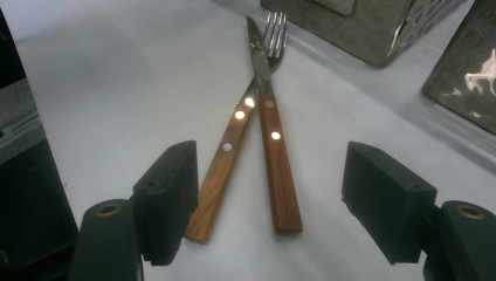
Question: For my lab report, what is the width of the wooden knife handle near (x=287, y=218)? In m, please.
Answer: Close to 0.015 m.

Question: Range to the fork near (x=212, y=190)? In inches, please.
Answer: Close to 6.2 in.

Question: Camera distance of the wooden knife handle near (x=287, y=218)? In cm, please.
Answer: It's roughly 14.1 cm from the lens.

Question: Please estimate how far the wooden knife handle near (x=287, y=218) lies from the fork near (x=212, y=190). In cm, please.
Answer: Roughly 4.8 cm.

